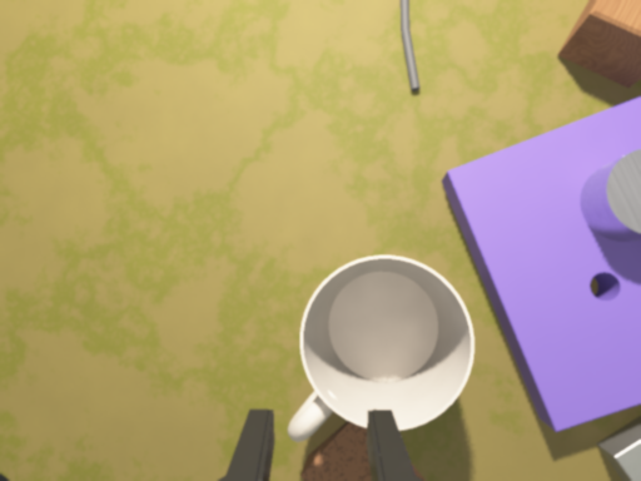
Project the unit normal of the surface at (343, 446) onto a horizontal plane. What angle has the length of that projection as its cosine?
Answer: ~56°
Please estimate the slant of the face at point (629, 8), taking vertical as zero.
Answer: ~90°
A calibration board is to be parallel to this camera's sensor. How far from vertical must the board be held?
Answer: ~81°
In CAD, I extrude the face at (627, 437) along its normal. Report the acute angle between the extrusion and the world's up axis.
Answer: ~90°
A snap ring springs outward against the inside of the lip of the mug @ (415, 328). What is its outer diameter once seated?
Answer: ~3 inches
